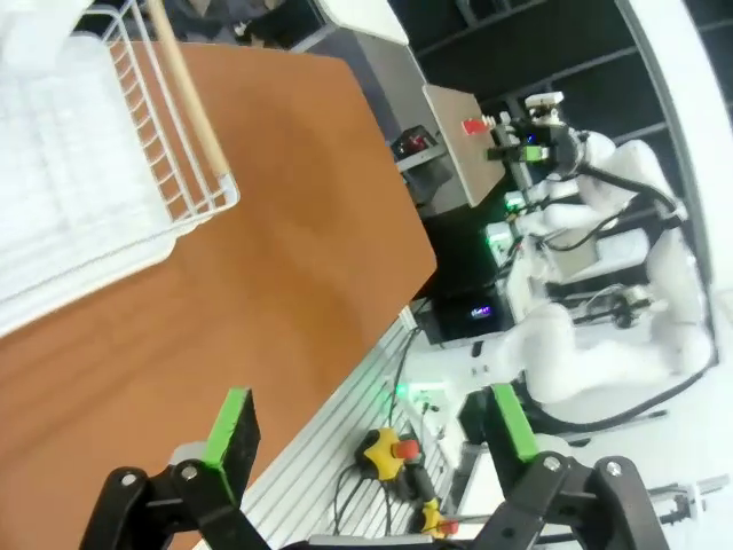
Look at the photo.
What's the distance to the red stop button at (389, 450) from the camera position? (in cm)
Its depth is about 74.4 centimetres.
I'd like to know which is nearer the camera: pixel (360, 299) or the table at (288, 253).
The table at (288, 253), it seems.
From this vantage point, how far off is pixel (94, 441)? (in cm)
Its depth is about 30.8 centimetres.
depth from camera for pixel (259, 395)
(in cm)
Approximately 49.5 centimetres.
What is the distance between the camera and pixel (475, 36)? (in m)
Approximately 3.830 metres.
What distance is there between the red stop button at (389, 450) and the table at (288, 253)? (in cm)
Around 41.8 centimetres, point to point.
